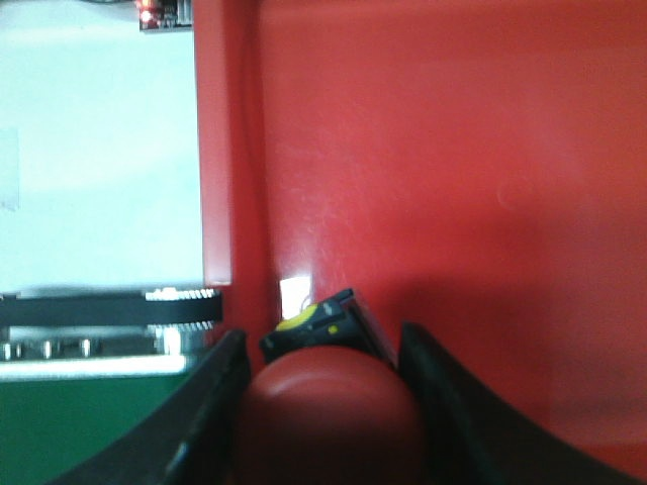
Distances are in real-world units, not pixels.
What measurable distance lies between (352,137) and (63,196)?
14.3 centimetres

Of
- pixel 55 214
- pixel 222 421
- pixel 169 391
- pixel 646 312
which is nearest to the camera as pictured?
pixel 222 421

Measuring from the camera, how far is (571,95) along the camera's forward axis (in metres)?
0.233

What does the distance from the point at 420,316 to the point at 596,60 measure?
5.71 inches

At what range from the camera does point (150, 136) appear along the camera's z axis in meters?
0.244

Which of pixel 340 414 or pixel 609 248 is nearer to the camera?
pixel 340 414

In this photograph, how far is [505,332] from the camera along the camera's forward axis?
224 millimetres

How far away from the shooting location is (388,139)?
0.236 metres

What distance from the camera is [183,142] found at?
0.796 feet

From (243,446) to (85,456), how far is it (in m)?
0.100

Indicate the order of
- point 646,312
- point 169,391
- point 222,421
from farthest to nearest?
point 646,312
point 169,391
point 222,421

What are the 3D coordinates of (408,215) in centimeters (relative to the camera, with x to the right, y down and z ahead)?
(4.1, -0.7, 23.2)

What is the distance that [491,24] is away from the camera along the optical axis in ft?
0.781

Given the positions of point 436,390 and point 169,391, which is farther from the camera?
point 169,391

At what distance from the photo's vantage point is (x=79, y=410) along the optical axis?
0.161 metres

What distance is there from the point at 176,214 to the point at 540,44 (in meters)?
0.190

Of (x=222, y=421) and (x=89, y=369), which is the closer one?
(x=222, y=421)

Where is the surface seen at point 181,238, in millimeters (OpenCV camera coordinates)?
(-66, 4, 237)

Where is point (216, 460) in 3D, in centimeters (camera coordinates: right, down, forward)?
(-1.7, 3.7, 8.0)

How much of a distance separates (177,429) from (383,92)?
0.645 feet

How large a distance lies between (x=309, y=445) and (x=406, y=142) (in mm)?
175

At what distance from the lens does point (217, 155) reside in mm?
208

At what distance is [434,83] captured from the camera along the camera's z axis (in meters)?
0.237
